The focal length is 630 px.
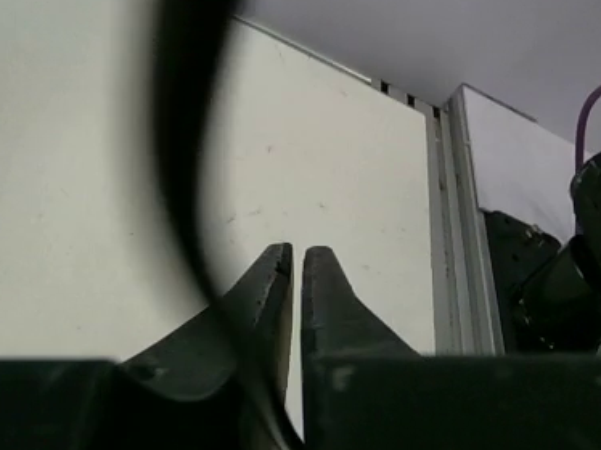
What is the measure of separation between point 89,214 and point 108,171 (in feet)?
0.110

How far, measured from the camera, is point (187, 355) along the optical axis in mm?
83

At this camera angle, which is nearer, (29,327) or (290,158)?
(29,327)

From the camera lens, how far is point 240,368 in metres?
0.078

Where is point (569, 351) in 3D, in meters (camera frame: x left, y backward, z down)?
(-0.177, -0.412, 0.083)

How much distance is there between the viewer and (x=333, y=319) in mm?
95

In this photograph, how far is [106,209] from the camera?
0.322 m

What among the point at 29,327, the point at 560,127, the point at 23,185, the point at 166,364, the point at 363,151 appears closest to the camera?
the point at 166,364

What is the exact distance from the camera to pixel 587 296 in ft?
1.254

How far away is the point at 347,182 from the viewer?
0.430 m

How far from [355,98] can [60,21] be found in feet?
0.748

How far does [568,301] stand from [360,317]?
1.109 feet

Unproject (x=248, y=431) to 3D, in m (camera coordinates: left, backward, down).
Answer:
(0.006, -0.079, 0.025)

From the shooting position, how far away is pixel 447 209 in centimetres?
49.6

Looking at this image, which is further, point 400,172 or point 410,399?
point 400,172

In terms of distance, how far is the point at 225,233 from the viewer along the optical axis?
0.349 meters

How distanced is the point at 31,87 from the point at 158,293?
0.472ft
